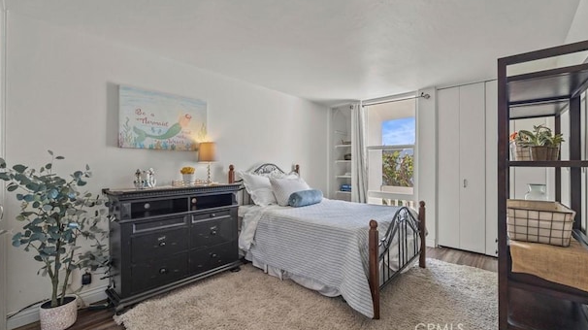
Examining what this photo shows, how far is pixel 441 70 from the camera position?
3.29 meters

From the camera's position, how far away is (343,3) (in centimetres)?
191

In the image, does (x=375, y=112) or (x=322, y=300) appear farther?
(x=375, y=112)

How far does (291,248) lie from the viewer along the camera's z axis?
8.93ft

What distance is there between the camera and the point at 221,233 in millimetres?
3020

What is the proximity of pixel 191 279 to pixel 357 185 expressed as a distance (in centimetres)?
321

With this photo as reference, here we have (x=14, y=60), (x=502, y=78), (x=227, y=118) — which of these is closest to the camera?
(x=502, y=78)

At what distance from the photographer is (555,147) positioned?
1330 millimetres

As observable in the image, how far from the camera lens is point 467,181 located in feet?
12.4

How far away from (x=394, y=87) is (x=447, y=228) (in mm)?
2286

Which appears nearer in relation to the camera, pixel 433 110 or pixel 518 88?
pixel 518 88

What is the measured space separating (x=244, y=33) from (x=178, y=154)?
159 cm

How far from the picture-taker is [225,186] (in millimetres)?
3065

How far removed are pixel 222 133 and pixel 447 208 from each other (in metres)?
3.48

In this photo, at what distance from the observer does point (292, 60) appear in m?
2.98

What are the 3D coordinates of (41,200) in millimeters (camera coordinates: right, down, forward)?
(-1803, 252, 1929)

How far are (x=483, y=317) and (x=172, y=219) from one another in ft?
9.34

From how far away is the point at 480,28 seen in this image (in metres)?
2.23

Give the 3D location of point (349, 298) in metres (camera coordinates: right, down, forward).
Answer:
(0.45, 1.08, 2.14)

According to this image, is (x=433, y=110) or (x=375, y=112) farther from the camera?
(x=375, y=112)

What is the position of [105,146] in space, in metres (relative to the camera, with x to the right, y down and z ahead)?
(-1.82, -0.18, 2.59)

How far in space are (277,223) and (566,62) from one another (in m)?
3.25

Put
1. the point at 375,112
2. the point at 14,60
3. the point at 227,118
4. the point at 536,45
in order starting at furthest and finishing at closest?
the point at 375,112, the point at 227,118, the point at 536,45, the point at 14,60
